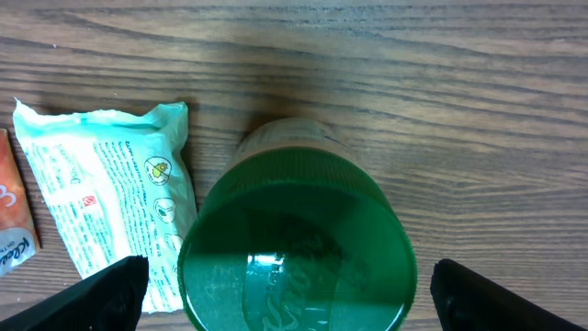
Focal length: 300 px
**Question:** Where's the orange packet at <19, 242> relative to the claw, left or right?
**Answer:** Left

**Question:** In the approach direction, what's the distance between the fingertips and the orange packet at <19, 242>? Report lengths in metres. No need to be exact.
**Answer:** 0.05 metres

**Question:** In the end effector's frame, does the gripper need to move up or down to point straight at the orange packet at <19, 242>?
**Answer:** Down

